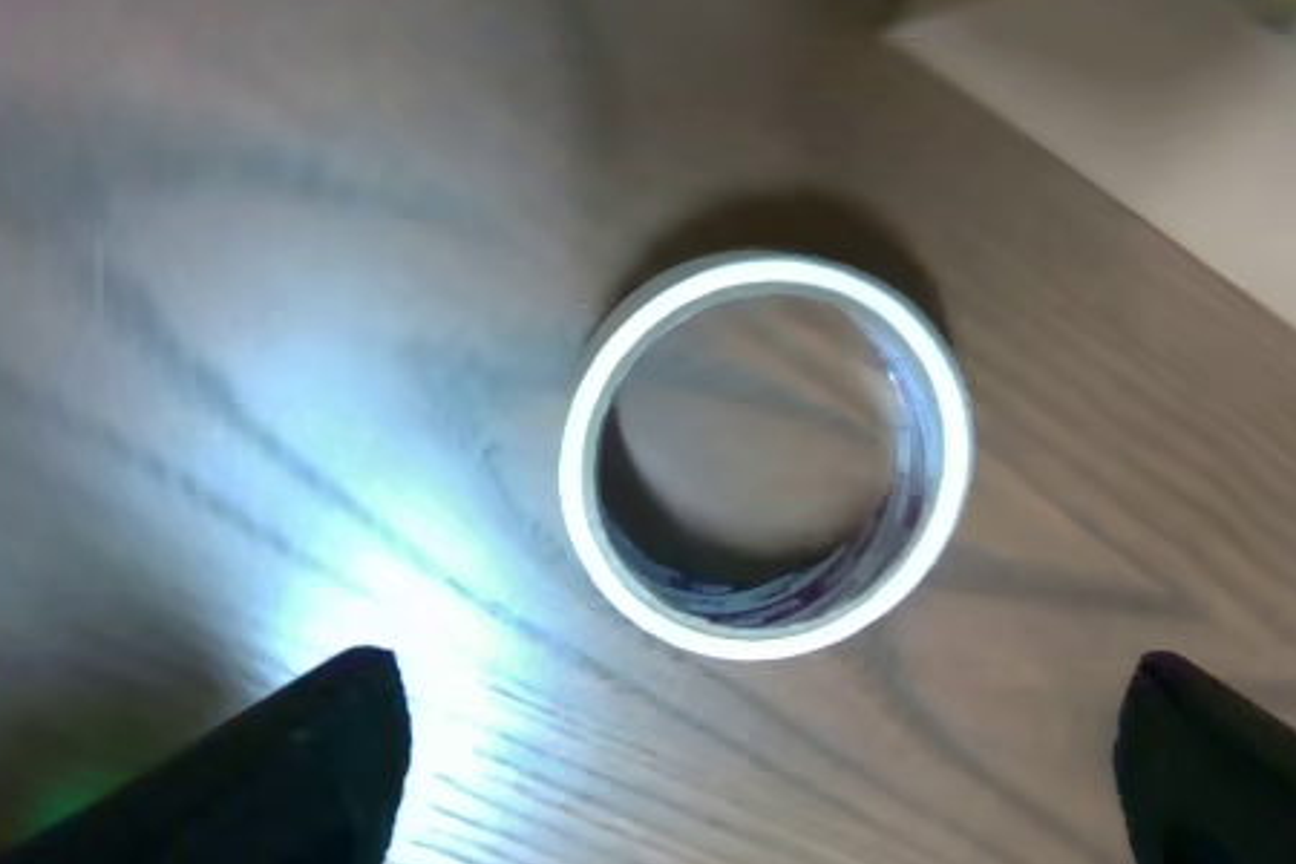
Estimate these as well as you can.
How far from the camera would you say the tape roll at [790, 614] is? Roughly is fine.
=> 22 cm
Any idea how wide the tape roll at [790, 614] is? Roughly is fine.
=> 9 cm
